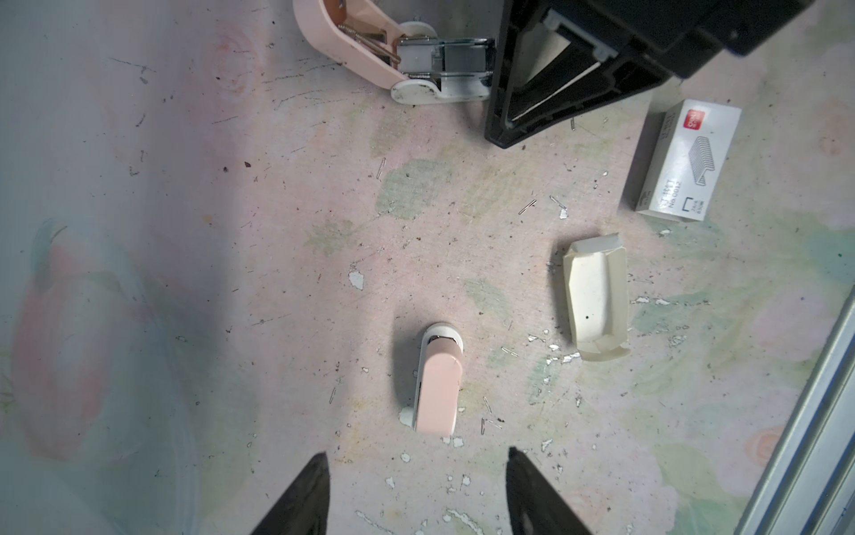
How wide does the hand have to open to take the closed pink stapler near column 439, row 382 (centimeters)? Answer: 2.7 centimeters
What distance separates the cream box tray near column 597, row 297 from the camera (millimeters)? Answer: 186 millimeters
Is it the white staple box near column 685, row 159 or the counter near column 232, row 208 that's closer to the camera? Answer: The white staple box
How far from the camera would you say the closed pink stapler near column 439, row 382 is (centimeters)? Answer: 17.9 centimeters
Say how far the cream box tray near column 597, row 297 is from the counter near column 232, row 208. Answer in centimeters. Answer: 23.8 centimeters
